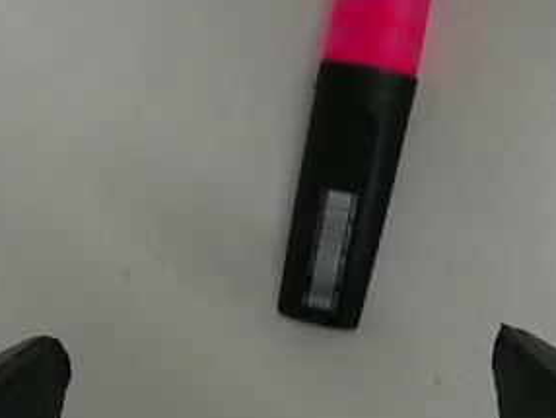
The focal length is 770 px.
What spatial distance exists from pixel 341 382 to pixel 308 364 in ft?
0.04

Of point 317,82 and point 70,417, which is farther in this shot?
point 70,417

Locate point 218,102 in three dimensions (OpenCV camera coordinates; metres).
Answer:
(-0.017, -0.032, 0.232)

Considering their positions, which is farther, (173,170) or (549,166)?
(173,170)

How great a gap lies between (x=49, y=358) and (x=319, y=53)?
12.5cm

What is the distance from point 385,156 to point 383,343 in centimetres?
5.4

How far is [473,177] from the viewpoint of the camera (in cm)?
21.7

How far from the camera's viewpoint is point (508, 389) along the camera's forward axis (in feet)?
0.44

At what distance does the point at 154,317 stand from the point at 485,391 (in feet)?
0.33

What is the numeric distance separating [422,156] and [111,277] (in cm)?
10.1

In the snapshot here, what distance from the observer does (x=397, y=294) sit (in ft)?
0.72

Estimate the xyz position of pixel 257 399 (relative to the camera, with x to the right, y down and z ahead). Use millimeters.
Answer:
(-6, 57, 227)

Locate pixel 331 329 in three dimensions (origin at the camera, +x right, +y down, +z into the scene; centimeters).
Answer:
(1.6, 3.5, 22.3)

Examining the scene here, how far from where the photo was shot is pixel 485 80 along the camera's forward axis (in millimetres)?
217

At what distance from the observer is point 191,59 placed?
0.767 feet

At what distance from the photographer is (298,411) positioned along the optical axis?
225 mm

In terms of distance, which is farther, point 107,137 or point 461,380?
point 107,137

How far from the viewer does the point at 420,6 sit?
210 millimetres

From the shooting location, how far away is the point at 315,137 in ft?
0.70

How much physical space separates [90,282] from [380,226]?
0.09m

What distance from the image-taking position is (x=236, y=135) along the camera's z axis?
23.0 cm
